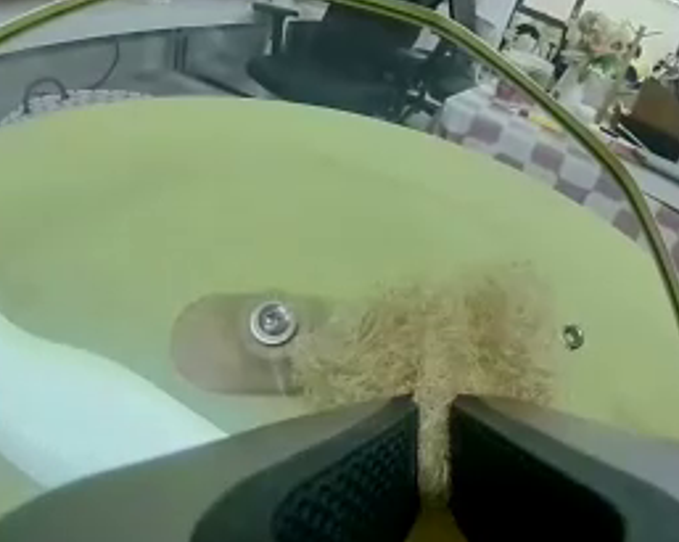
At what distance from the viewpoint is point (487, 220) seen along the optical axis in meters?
0.293

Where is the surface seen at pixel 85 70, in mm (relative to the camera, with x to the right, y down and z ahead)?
(-1081, -767, 1432)

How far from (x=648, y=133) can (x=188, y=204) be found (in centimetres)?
114.3

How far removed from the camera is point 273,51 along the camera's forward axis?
1473 millimetres

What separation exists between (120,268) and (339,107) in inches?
48.86

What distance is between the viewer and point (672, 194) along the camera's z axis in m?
0.580

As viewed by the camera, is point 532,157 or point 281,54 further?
point 281,54

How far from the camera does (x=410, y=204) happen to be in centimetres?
28.6

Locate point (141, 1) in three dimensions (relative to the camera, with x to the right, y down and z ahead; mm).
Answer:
(-683, -827, 1084)

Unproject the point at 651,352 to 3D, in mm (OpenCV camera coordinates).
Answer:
(205, 64, 219)

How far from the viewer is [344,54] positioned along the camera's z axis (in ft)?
5.022

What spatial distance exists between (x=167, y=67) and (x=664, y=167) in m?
2.106

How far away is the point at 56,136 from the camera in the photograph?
0.802 feet

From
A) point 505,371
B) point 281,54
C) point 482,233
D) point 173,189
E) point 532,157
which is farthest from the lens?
point 281,54

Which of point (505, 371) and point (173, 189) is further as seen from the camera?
point (173, 189)

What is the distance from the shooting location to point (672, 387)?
200 mm

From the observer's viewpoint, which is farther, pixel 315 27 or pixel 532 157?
pixel 315 27

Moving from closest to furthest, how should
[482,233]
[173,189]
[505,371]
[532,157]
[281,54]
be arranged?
[505,371] → [173,189] → [482,233] → [532,157] → [281,54]

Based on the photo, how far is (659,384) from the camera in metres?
0.201

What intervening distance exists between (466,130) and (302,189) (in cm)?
59.3

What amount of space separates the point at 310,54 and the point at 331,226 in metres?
1.603

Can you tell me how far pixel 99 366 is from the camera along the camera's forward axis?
0.490 ft

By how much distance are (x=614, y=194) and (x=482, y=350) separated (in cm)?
73.9
